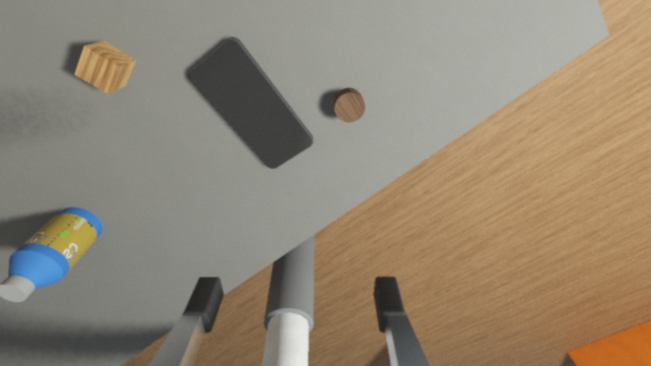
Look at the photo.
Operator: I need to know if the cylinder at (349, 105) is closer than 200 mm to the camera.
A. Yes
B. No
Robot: B. No
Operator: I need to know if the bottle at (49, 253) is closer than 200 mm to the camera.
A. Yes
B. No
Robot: B. No
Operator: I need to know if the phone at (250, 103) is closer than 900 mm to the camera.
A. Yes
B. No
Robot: A. Yes
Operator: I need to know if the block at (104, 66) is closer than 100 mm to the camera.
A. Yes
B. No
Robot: B. No
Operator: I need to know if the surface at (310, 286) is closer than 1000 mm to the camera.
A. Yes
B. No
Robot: A. Yes
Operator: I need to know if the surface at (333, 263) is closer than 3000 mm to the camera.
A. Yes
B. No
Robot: A. Yes
